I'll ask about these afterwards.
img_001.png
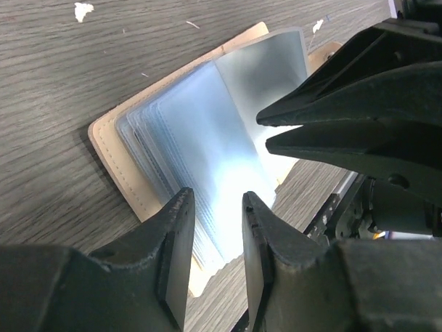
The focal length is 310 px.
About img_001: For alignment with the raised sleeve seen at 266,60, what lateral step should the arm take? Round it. 3 cm right.
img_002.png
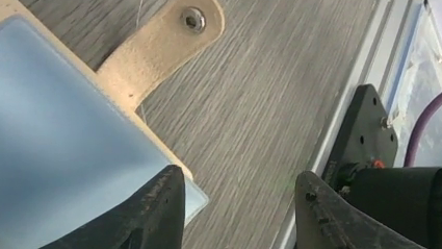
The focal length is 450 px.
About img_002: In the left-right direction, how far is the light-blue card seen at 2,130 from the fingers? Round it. That's 7 cm left.
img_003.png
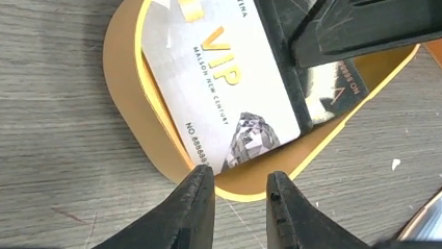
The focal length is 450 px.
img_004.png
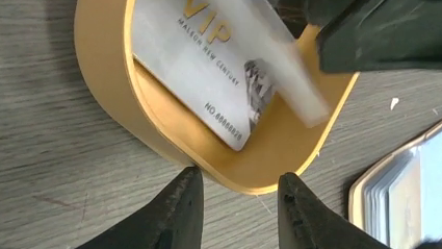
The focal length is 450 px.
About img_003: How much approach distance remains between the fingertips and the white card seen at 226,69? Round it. Around 7 cm to go.
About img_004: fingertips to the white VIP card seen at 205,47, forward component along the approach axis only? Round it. Estimated 5 cm.
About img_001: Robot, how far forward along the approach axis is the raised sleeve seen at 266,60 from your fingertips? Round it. 11 cm.
